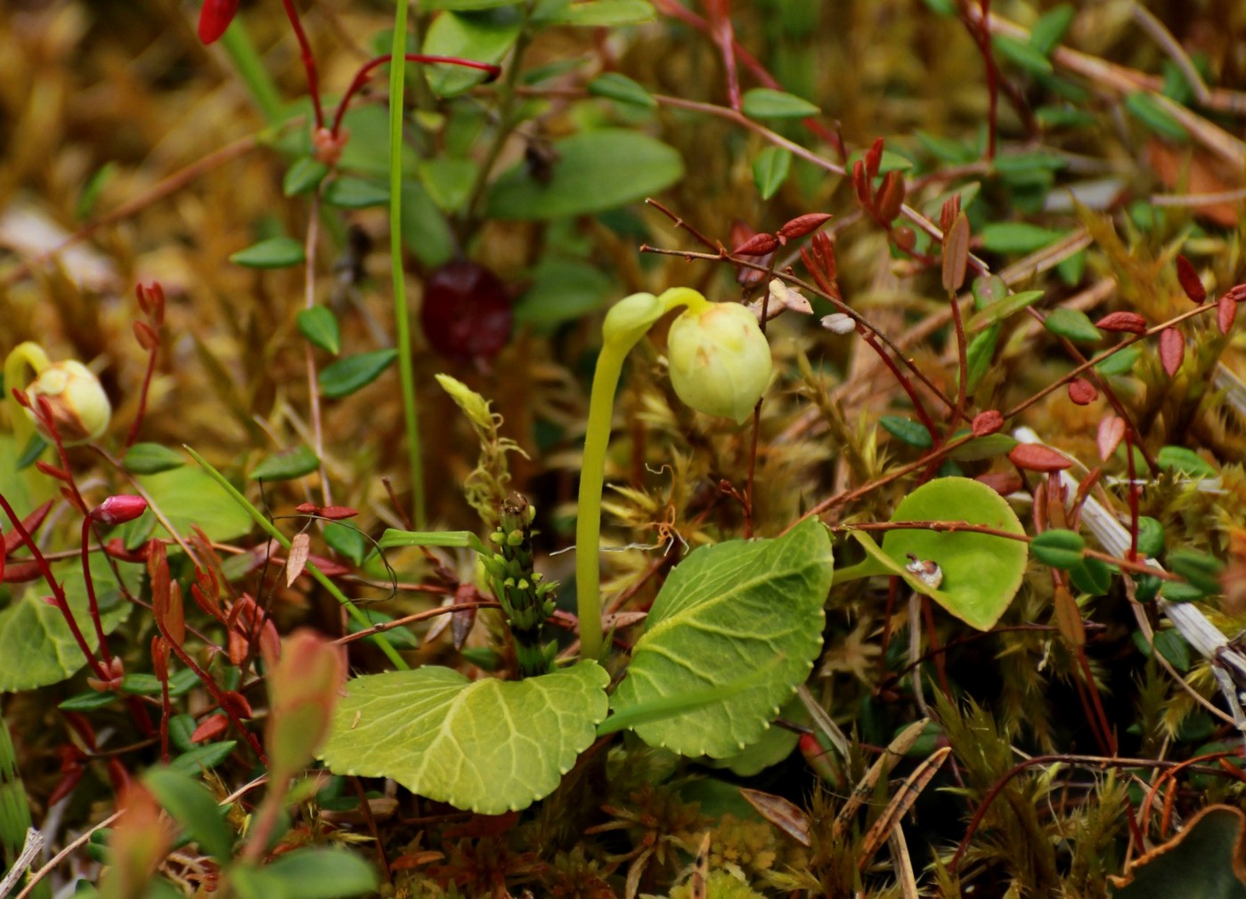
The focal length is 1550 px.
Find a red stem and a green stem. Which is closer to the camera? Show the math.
Red stem: pixel (409, 59), depth ≈ 16.3 cm
Green stem: pixel (598, 442), depth ≈ 14.2 cm
Depths: 14.2 < 16.3
Closer: green stem
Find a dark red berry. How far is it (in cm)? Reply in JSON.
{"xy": [466, 311], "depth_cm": 19.4}
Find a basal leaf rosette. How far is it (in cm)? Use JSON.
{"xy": [468, 733], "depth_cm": 13.6}
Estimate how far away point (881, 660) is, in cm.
15.7
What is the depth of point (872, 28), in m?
0.243
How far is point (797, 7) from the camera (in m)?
0.213
